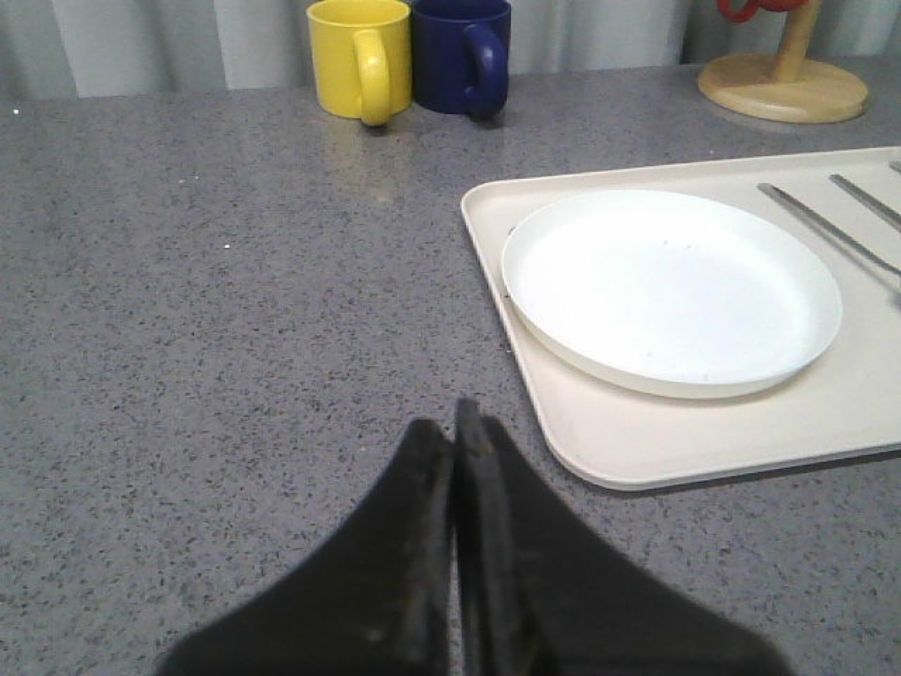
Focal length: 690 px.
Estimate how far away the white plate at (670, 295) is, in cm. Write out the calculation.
Real size ≈ 18.3 cm
Edges: (502, 260), (838, 328)
Size in pixels = sqrt((838 - 502)^2 + (328 - 260)^2) = 343 px
Distance = focal length * real size / size in pixels = 690 * 18.3 / 343 = 36.8 cm
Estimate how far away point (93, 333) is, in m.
0.382
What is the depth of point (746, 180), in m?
0.518
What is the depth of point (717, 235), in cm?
44.6
